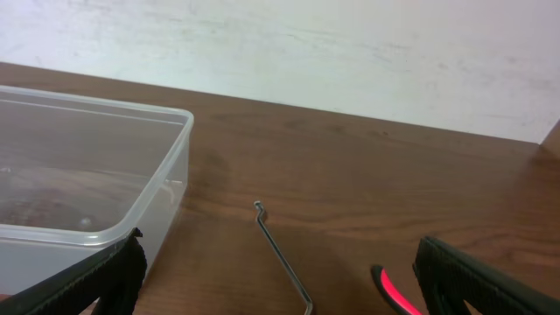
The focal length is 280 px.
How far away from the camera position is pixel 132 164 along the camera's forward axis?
35.1 cm

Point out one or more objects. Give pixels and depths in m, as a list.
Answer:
- rod (282,255): 0.295 m

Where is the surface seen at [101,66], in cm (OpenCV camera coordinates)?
(-36.6, -18.7, 58.4)

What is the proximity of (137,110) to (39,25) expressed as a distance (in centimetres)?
44.5

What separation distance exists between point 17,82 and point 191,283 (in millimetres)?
570

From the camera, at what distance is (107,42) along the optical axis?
0.557 metres

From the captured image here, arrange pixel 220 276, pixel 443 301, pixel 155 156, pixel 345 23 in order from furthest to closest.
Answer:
1. pixel 345 23
2. pixel 155 156
3. pixel 220 276
4. pixel 443 301

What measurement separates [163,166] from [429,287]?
0.204m

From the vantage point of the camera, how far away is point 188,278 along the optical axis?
0.261m

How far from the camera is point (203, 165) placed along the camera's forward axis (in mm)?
405

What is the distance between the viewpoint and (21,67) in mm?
602

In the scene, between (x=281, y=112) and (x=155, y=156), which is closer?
(x=155, y=156)

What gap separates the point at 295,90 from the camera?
0.588 metres

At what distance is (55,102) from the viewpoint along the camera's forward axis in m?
0.304

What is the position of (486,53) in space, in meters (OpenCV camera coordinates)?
(0.392, -0.192, 0.528)

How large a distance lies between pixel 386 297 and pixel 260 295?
0.119 meters

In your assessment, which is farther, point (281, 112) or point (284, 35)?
point (281, 112)

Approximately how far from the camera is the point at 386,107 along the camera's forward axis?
0.597 metres
